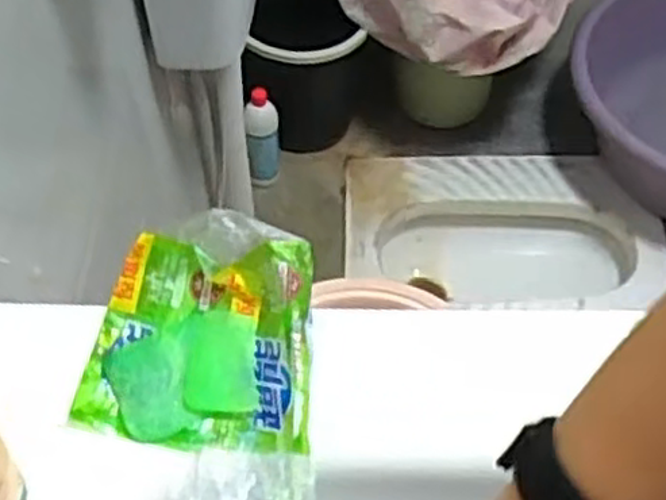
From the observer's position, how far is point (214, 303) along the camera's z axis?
0.488 meters

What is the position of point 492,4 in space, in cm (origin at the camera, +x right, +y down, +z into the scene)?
(24.8, -38.1, 137.3)

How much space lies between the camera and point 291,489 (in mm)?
433

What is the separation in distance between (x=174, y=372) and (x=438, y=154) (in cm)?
133.3

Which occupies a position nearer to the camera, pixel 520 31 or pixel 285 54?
pixel 520 31

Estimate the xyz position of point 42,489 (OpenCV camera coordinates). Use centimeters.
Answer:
(-14.3, 11.7, 45.4)

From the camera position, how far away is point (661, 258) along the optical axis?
5.038ft

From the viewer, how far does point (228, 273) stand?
48.2cm

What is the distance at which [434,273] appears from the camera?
5.540 ft

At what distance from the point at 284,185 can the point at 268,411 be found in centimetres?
120.9

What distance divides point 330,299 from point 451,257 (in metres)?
0.522

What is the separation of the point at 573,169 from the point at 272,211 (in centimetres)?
55.1

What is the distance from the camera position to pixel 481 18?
4.492 feet

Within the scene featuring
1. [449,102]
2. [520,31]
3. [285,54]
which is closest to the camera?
[520,31]

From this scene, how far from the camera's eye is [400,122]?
1704 millimetres

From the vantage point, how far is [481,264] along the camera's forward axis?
1666mm

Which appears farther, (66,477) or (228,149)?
(228,149)

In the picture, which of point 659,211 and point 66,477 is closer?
point 66,477

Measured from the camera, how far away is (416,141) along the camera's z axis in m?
1.739

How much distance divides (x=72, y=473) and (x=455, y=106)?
4.439ft

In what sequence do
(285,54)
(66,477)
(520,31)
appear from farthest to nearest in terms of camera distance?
1. (285,54)
2. (520,31)
3. (66,477)

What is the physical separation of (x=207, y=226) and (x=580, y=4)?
4.157 feet

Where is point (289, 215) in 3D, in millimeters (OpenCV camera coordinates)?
(-80, -65, 1673)
